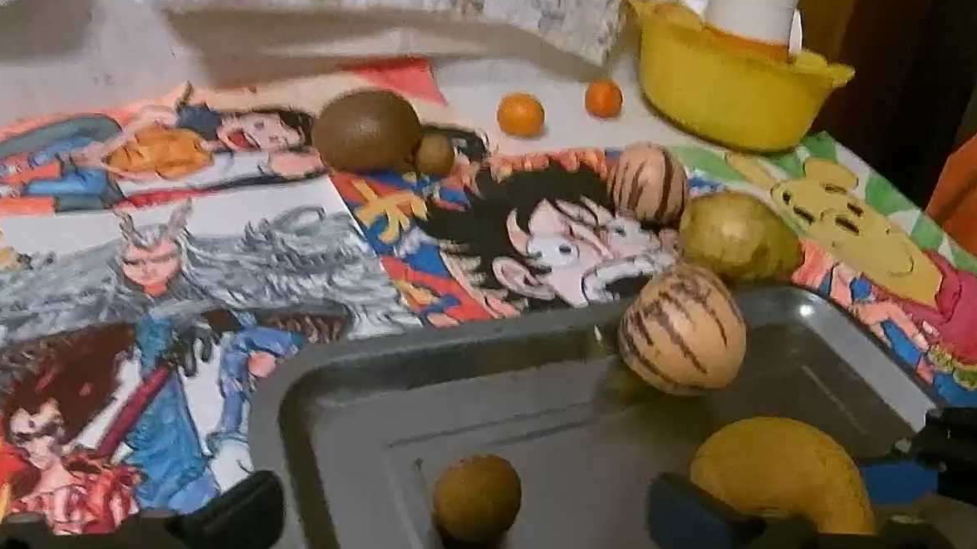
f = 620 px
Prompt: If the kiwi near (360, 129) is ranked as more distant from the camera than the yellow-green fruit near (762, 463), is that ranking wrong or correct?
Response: Correct

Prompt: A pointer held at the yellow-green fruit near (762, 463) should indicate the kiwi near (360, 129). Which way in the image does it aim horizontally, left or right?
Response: Left

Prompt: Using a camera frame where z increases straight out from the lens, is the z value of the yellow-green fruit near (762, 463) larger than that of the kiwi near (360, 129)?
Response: No

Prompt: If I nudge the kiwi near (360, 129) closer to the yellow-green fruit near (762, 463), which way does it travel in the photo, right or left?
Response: Right

